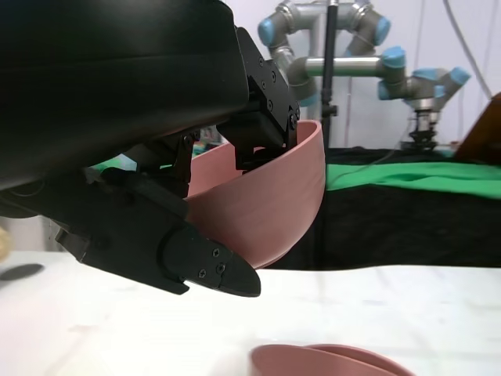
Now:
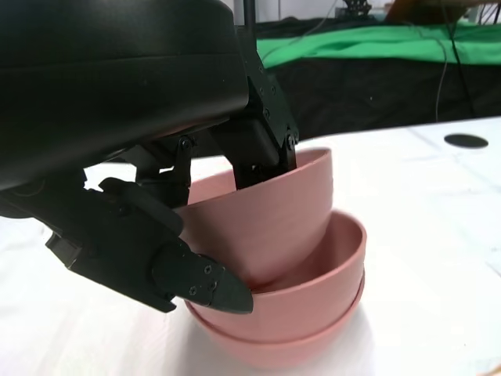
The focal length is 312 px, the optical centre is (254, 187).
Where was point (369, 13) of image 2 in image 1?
[435, 149]
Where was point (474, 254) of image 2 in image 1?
out of view
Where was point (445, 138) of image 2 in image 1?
out of view
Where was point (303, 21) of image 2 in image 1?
[370, 151]
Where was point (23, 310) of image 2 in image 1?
out of view
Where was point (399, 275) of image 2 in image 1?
out of view
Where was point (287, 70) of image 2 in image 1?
[354, 194]
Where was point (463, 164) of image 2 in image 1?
out of view
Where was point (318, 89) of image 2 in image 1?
[385, 216]
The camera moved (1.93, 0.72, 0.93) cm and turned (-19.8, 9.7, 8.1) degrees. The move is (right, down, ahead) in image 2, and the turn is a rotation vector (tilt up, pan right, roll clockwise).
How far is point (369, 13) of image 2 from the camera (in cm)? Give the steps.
Match in image 1: (435, 149)
Lens distortion: small
With the camera's turn undone = (435, 149) rotated by (19.8, -9.7, -8.1) degrees = (372, 15)
Parallax in x = 372 - 369 = 3 px, too small to triangulate
Depth by eye ~ 114.8 cm
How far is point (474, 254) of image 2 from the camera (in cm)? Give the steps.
Match in image 1: out of view, so can't triangulate
Depth by eye ~ 28.1 cm
